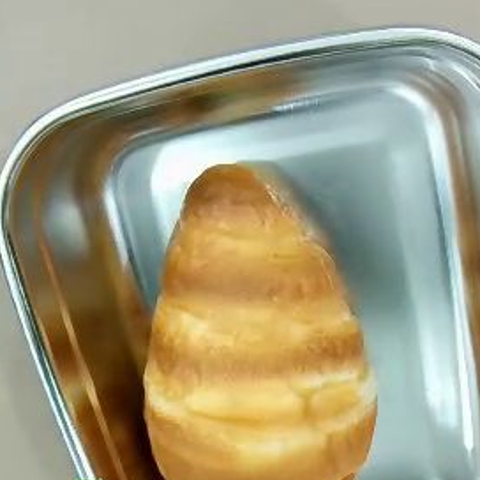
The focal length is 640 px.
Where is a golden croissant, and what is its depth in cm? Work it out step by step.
Position in the image: (258, 473)
Opposite edges: (143, 406), (364, 349)
Size in the image = √((364 - 143)² + (406 - 349)²) = 228 px
Physical size ≈ 6.5 cm
Depth = focal length · physical size / size in the image = 640 · 6.5 / 228 = 18.2 cm
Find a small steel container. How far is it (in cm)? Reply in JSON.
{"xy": [66, 180], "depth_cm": 16.5}
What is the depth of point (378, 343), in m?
0.207
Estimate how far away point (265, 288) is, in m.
0.165
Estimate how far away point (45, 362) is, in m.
0.150
